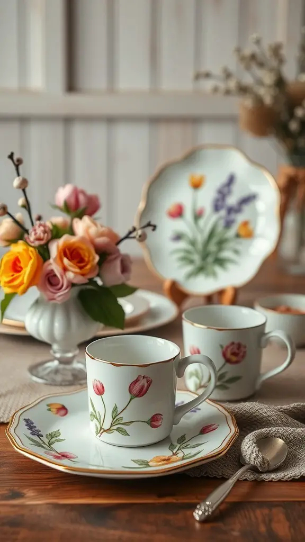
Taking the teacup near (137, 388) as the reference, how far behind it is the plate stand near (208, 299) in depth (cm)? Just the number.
53.3
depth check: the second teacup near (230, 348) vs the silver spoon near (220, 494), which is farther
second teacup
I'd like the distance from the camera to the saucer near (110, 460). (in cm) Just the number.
85.4
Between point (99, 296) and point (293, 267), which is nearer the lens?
point (99, 296)
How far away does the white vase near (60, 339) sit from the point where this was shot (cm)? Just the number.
106.6
